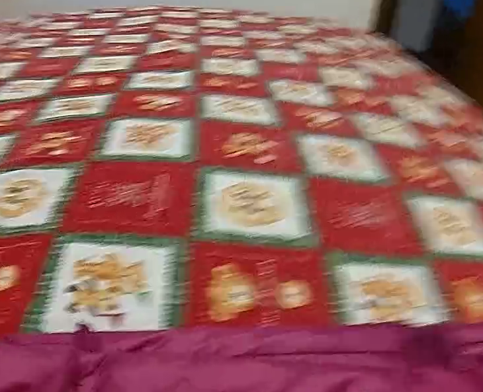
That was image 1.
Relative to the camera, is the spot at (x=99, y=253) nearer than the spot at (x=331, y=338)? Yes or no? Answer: no
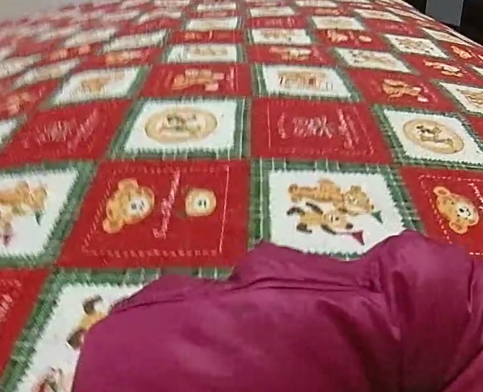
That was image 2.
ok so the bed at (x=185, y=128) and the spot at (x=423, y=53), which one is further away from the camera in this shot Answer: spot at (x=423, y=53)
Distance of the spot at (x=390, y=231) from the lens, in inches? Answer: 6.1
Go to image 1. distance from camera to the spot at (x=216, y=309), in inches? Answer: 7.8
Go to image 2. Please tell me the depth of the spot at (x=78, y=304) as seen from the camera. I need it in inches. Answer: 5.2
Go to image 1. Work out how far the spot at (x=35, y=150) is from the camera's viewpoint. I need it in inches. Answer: 12.3
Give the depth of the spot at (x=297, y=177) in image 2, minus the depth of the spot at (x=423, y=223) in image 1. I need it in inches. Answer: -4.1
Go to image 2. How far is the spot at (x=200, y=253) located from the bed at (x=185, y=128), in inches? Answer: 3.8
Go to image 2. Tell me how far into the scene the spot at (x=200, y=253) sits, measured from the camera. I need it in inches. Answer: 5.8
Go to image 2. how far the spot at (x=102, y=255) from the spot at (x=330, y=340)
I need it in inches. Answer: 3.8
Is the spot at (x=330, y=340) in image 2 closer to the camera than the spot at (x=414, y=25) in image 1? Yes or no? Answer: yes
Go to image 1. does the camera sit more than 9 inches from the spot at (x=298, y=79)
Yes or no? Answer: yes
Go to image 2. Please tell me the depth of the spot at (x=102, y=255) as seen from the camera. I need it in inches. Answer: 5.9
